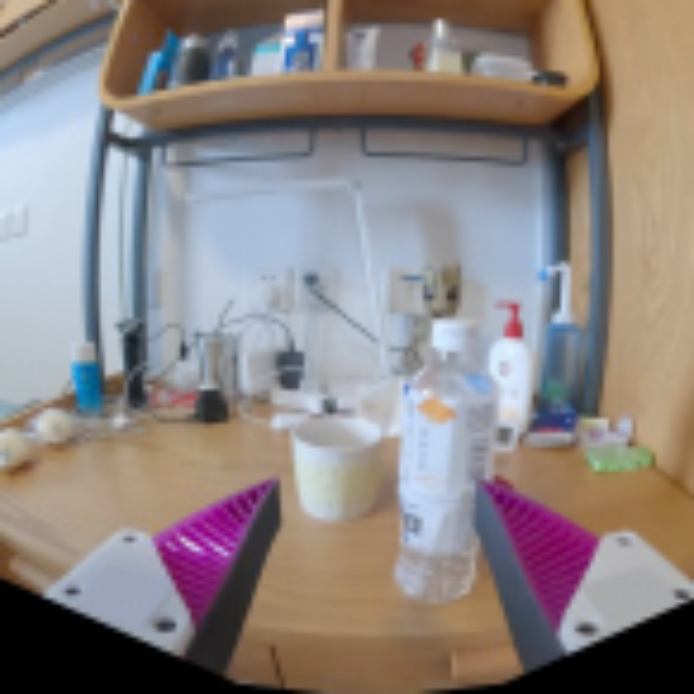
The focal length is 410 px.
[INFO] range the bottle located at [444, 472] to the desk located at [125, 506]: 342 mm
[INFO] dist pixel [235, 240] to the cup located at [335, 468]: 577 mm
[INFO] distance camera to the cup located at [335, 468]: 357 mm
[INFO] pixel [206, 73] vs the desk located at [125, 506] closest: The desk located at [125, 506]
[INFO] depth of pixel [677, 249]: 369 mm
